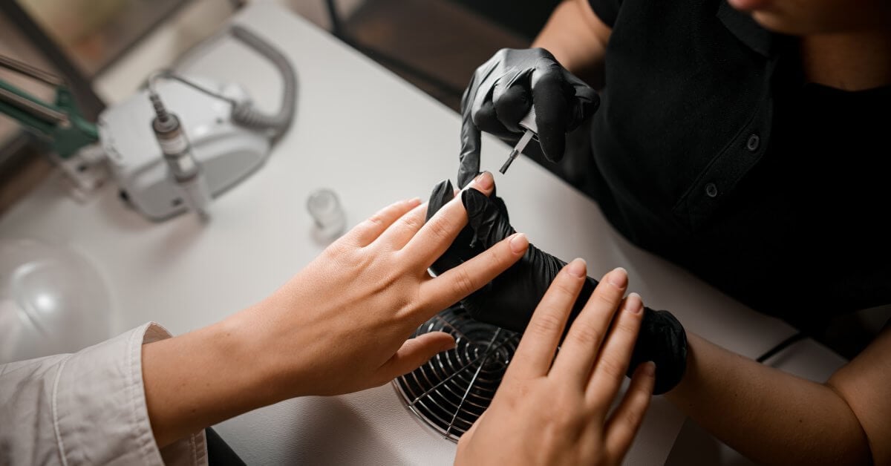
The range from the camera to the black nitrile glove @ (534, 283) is 46 cm.
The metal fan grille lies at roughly 49 cm from the camera.
